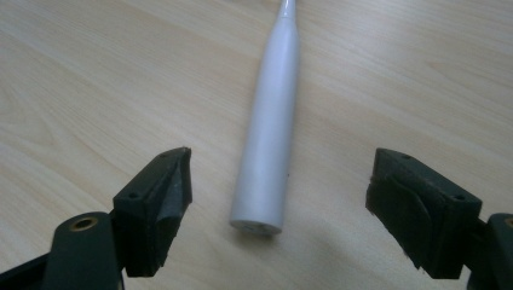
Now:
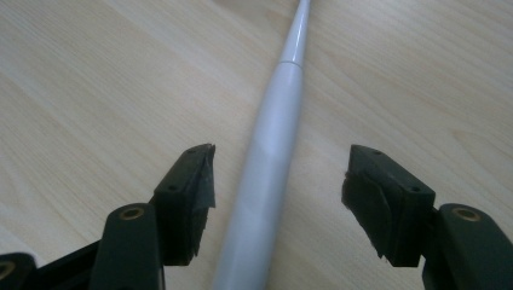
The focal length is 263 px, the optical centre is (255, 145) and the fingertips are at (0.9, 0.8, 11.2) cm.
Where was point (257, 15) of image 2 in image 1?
[254, 3]
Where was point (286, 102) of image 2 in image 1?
[287, 47]
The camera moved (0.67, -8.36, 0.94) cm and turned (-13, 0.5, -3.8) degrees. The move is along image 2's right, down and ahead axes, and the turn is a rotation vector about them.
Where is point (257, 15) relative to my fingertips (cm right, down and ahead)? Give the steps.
Match in image 1: (254, 3)
Lens distortion: small
Corrected for the turn = (254, 3) rotated by (13, -0.5, 3.8) degrees = (265, -86)
Shift in y = -86 - 15 = -101 px
Pixels from centre = -86 - 145 = -231 px
Depth = (focal length × move down - pixels from centre × move ahead) / shift = (263 × (-8.36) - (-231) × 0.94) / (-101) = (-2198.68 - (-217.14)) / (-101) = -1981.54 / (-101) = 19.6 cm
Right of the camera = (x - centre x) × depth / focal length = (257 - 255) × 19.6 / 263 = 0.1 cm
Down from the camera = (y - centre y) × depth / focal length = (15 - 145) × 19.6 / 263 = -9.7 cm
From the fingertips = (right, down, depth) - fingertips = (0.1, -9.7, 19.6) - (0.9, 0.8, 11.2) = (-0.8, -10.5, 8.4) cm
Between the fingers? no
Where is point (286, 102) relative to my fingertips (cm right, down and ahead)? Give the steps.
Match in image 1: (287, 47)
Lens distortion: small
Corrected for the turn = (287, 47) rotated by (13, -0.5, 3.8) degrees = (298, -26)
Shift in y = -26 - 102 = -128 px
Pixels from centre = -26 - 145 = -171 px
Depth = (focal length × move down - pixels from centre × move ahead) / shift = (263 × (-8.36) - (-171) × 0.94) / (-128) = (-2198.68 - (-160.74)) / (-128) = -2037.94 / (-128) = 15.9 cm
Right of the camera = (x - centre x) × depth / focal length = (286 - 255) × 15.9 / 263 = 1.9 cm
Down from the camera = (y - centre y) × depth / focal length = (102 - 145) × 15.9 / 263 = -2.6 cm
From the fingertips = (right, down, depth) - fingertips = (1.9, -2.6, 15.9) - (0.9, 0.8, 11.2) = (1.0, -3.4, 4.7) cm
Between the fingers? no
